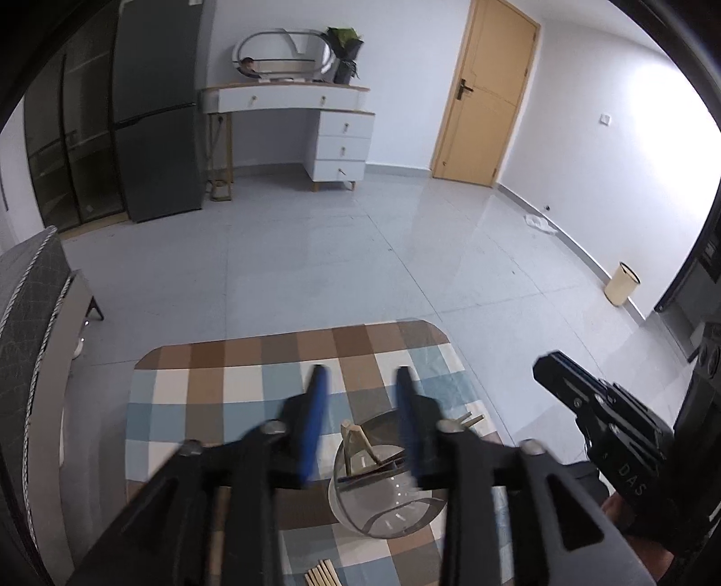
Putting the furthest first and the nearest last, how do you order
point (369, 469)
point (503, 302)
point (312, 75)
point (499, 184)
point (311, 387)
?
point (499, 184) > point (312, 75) > point (503, 302) > point (369, 469) > point (311, 387)

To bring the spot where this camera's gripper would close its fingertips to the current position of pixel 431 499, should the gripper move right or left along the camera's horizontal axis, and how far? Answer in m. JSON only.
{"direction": "right", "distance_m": 0.071}

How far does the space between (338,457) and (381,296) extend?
3.018 feet

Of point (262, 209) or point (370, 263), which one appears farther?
point (262, 209)

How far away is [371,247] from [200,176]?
1078 mm

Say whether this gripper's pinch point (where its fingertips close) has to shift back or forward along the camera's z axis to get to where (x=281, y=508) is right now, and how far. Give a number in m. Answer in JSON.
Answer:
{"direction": "forward", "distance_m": 0.143}

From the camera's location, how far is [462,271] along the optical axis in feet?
4.350

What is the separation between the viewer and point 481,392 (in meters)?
0.852

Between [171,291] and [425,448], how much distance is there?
115.7 cm

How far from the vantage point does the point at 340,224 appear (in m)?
1.443

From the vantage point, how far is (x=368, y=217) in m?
1.545

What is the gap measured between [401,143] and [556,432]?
2267 mm

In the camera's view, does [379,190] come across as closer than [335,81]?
No

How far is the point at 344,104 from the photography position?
126.4cm

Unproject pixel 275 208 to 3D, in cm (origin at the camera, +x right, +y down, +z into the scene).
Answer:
(-48.0, -56.5, 147.4)

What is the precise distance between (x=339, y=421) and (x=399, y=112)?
2259mm

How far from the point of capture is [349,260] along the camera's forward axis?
123.1cm

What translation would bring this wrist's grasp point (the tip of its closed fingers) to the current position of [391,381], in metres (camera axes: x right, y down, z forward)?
(0.052, 0.084, 0.306)

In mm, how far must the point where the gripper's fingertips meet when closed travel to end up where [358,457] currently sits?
126

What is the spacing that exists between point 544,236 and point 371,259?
1784 mm

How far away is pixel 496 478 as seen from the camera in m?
0.066

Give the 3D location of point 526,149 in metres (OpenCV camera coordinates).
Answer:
(1.724, -1.628, 2.145)

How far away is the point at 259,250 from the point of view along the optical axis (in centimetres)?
118.0

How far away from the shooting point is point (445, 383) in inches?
17.61

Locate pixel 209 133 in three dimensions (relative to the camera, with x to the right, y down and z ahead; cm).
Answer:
(-98.7, -114.7, 136.6)

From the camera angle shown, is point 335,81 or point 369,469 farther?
point 335,81

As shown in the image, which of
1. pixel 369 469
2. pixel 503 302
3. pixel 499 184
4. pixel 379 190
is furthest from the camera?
pixel 499 184
